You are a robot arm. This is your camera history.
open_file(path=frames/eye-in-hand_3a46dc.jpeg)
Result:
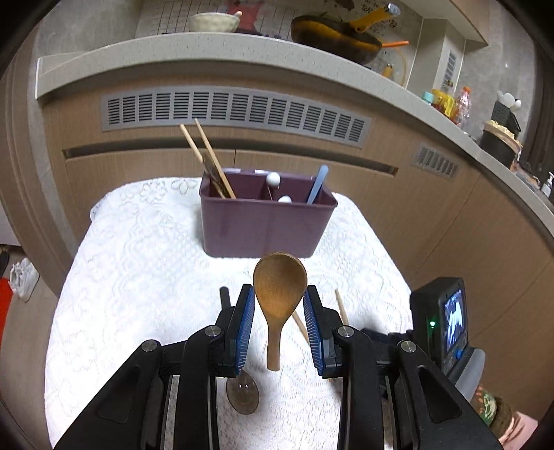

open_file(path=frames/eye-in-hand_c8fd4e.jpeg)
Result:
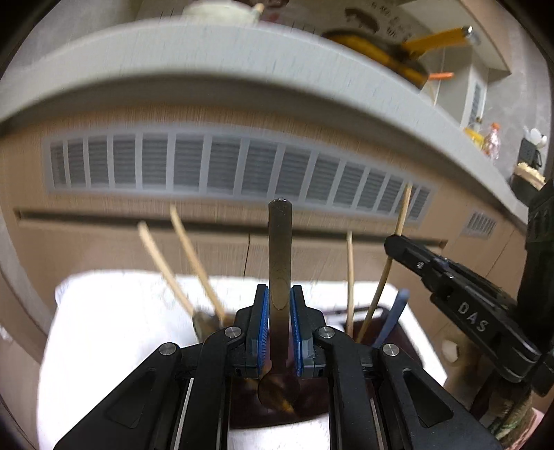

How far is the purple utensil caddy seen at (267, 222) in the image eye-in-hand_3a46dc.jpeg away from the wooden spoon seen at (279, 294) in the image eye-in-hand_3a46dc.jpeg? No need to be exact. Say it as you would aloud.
One hundred seventy-two millimetres

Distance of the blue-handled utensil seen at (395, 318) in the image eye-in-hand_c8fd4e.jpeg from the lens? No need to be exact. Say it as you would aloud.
One hundred eighty millimetres

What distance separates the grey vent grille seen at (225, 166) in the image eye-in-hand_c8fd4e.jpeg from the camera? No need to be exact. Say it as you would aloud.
Two hundred six millimetres

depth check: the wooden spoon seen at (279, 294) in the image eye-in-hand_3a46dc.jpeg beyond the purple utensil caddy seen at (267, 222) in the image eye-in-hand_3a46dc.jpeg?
Nope

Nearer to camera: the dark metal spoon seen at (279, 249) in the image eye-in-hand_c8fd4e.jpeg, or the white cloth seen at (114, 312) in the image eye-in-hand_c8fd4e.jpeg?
The dark metal spoon

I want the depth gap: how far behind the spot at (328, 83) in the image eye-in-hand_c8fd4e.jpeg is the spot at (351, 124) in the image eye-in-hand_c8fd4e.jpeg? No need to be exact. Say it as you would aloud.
Fifty millimetres

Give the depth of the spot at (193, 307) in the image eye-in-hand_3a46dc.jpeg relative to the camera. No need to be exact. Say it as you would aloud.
Two hundred forty-three millimetres

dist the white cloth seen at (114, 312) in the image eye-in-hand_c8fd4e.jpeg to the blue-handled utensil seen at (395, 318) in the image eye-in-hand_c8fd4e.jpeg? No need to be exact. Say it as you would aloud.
Three hundred thirty-six millimetres

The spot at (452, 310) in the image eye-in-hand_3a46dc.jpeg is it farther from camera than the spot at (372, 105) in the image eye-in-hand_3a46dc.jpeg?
Nope

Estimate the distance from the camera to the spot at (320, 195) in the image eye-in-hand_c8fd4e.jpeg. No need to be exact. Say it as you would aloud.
Two hundred forty-seven millimetres

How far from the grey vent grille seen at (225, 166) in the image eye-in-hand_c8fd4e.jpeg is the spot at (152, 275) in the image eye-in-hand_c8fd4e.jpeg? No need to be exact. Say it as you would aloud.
One hundred eighty-three millimetres

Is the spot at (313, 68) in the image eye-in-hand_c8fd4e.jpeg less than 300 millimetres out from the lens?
Yep

